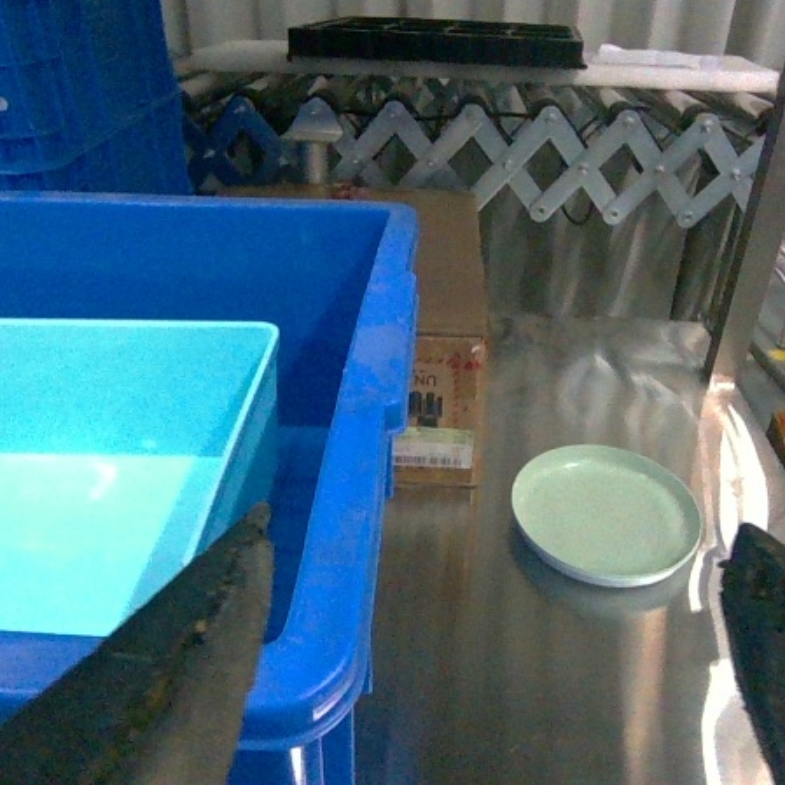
> Is the pale green plate more than 30 centimeters in width?
Nope
> What's the z-distance of the pale green plate from the camera? Answer in a sentence.
The camera sees the pale green plate at a depth of 73.7 centimeters.
> Which has the lower depth value, the steel table or the accordion roller conveyor? Answer in a sentence.
Of the steel table and the accordion roller conveyor, the camera is closer to the steel table.
> Measure the straight-line distance from the tub to the pale green plate. Answer in a sentence.
Measured point to point, the tub and the pale green plate are 52.2 centimeters apart.
